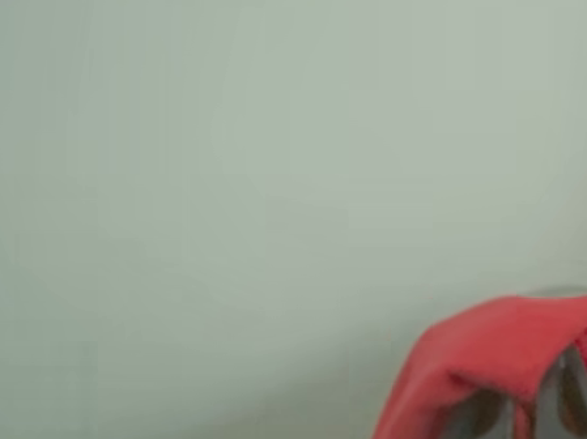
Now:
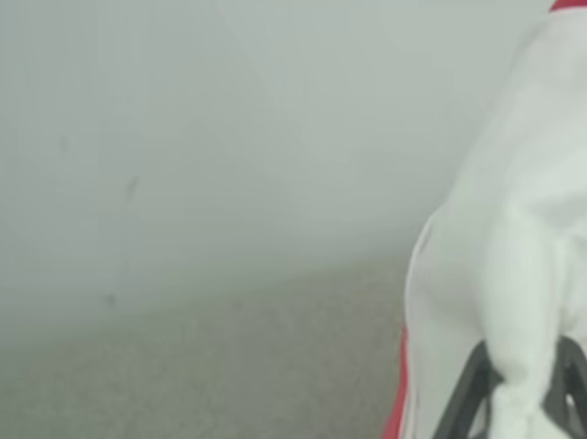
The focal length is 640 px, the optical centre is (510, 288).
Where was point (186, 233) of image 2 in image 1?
[144, 388]
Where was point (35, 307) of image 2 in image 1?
out of view
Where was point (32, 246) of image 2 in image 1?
[4, 423]
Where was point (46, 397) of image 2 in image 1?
out of view
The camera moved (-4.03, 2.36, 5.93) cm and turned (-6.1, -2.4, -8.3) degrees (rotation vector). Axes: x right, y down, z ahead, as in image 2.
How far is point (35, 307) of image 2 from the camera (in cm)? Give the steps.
In image 1: out of view, so can't triangulate
Depth by eye ~ 41.9 cm
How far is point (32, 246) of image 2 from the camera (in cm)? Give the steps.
In image 1: (4, 423)
Lens distortion: too large to triangulate
Depth by eye ~ 39.5 cm
